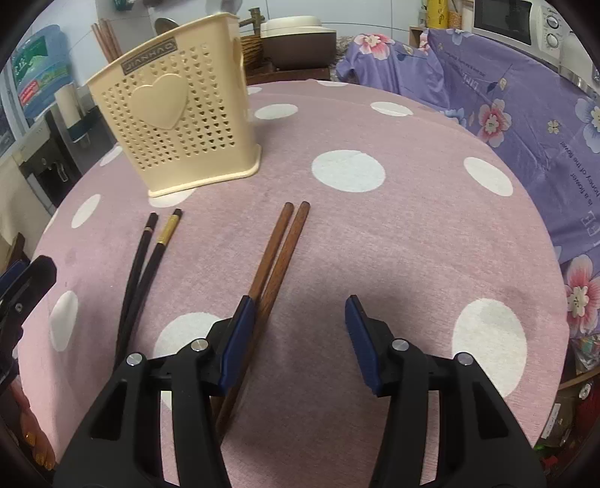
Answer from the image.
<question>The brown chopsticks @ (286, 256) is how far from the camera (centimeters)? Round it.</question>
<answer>15cm from the camera.</answer>
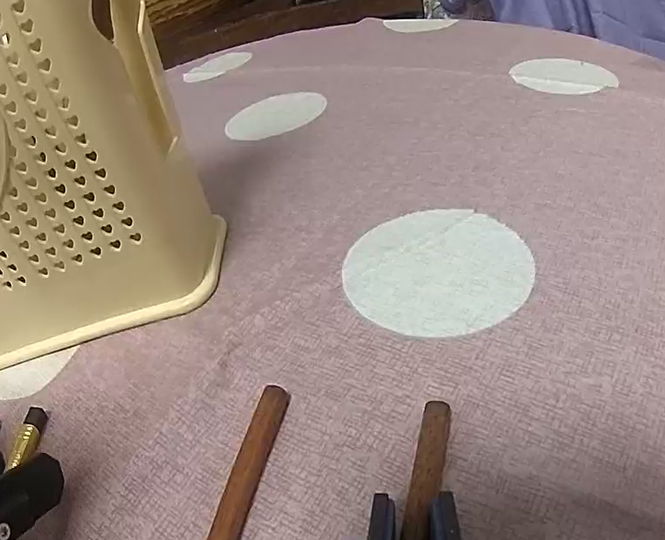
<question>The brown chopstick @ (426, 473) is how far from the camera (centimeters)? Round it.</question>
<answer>13cm from the camera.</answer>
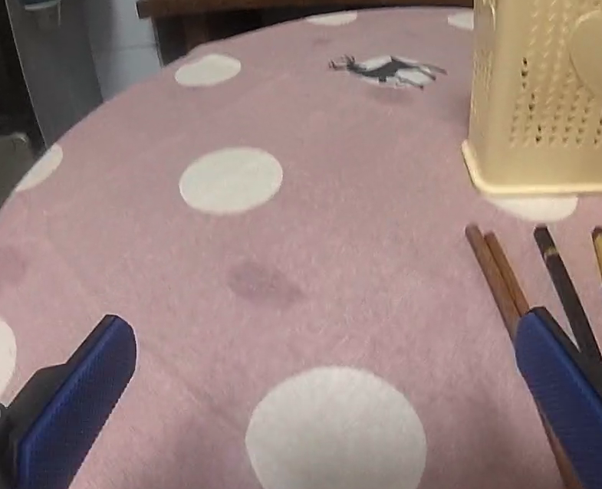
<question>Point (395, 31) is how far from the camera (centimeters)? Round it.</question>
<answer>50cm from the camera.</answer>
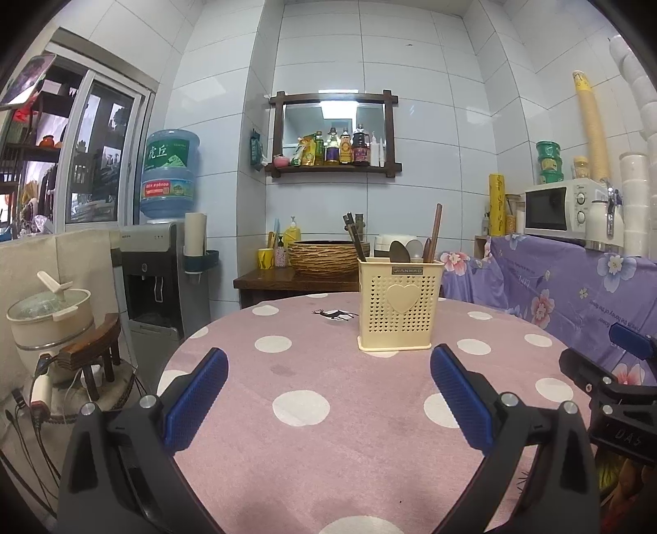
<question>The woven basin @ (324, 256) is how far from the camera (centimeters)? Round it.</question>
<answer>102cm from the camera.</answer>
